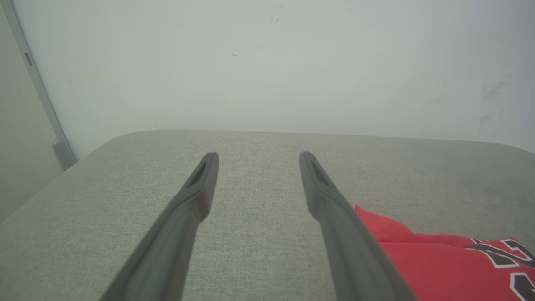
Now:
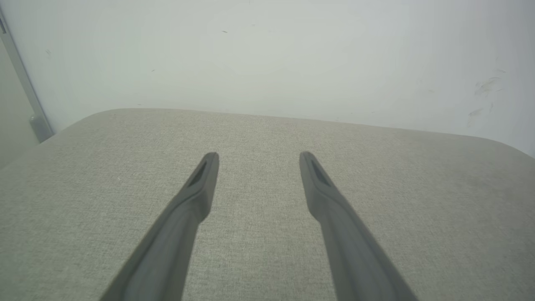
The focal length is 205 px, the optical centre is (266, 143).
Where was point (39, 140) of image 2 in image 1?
[63, 166]
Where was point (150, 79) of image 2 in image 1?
[165, 102]
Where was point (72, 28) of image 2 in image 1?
[92, 59]
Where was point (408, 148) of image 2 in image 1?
[419, 159]
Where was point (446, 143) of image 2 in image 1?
[457, 152]
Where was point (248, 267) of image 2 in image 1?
[272, 284]
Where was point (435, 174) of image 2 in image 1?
[447, 185]
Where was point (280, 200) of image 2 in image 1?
[298, 217]
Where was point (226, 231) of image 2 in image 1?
[250, 250]
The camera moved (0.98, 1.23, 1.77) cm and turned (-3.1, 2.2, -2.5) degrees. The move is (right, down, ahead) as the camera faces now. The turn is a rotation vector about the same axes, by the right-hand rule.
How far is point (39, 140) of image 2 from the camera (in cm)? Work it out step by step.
In image 1: (63, 166)
Lens distortion: too large to triangulate
Depth ≈ 66.3 cm
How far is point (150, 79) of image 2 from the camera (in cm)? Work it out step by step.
In image 1: (165, 102)
Lens distortion: small
With the camera's turn undone = (165, 102) rotated by (3.1, -2.2, 2.5) degrees = (156, 85)
Disparity in x = 156 - 150 = 6 px, too small to triangulate
Depth ≈ 60.5 cm
